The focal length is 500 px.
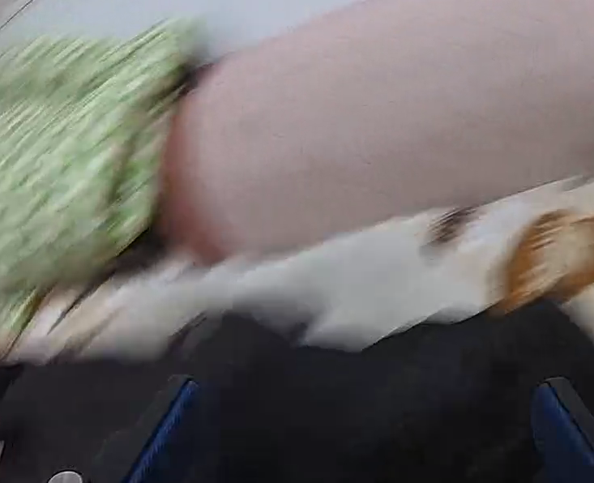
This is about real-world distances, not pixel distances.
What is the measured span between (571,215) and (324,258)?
0.253m

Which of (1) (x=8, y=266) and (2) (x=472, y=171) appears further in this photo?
(1) (x=8, y=266)

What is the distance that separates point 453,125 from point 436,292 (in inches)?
10.37

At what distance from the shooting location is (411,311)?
0.326 m

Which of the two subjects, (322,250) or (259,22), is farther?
(259,22)

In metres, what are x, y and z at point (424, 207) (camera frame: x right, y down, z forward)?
(0.147, -0.039, 0.564)

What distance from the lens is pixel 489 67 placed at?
503 mm

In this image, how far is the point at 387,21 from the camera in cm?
57.9

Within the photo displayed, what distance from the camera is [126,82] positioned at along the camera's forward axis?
66.3 cm

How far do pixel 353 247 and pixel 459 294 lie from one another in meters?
0.088

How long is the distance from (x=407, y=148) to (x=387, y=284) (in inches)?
9.88

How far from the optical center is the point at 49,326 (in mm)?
695

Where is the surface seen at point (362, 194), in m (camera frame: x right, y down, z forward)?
(0.076, -0.055, 0.576)

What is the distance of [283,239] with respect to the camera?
0.625 m

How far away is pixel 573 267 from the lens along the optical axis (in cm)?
38.4

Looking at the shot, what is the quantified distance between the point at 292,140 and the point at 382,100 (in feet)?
0.384

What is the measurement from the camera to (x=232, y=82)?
0.661m

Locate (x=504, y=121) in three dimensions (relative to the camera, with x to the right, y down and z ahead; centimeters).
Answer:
(22.6, -13.5, 50.6)

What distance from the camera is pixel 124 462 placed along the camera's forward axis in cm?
8.4

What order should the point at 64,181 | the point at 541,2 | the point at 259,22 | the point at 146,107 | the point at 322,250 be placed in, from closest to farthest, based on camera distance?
the point at 322,250
the point at 541,2
the point at 64,181
the point at 146,107
the point at 259,22

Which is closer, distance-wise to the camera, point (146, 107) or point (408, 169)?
point (408, 169)

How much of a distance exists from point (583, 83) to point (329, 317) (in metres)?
0.388

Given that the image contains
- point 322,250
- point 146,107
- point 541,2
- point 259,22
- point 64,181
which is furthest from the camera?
point 259,22
